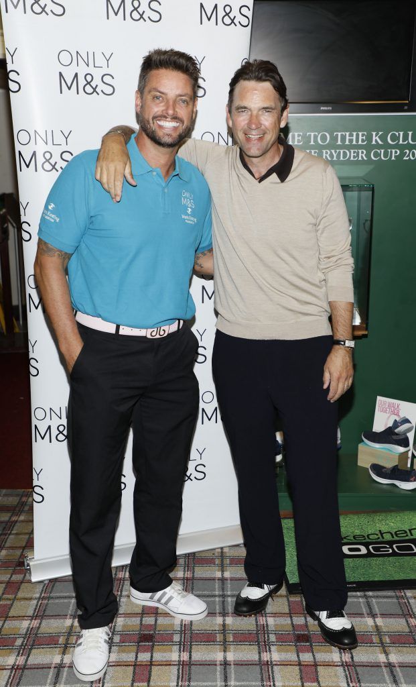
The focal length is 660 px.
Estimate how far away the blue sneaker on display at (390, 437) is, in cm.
309.4
